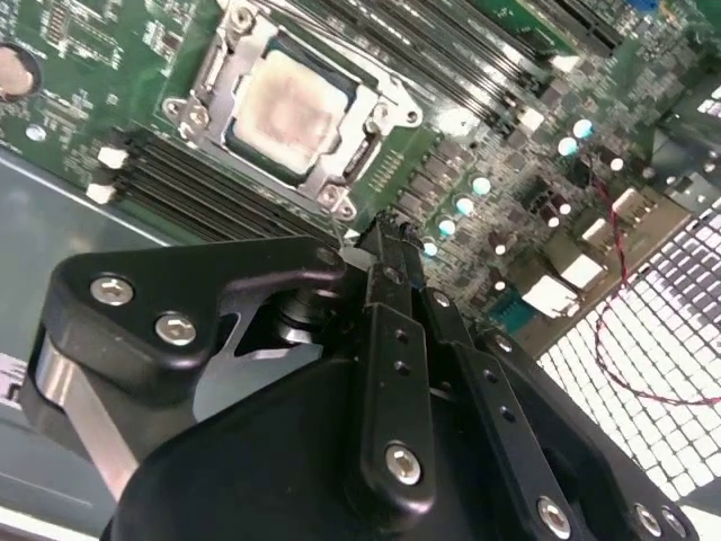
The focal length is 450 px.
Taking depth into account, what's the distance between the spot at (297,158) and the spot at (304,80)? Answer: That's roughly 3.4 centimetres.
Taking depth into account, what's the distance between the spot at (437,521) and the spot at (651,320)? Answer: That's roughly 15.8 centimetres.
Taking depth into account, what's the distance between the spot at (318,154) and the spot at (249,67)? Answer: That's roughly 4.6 centimetres.
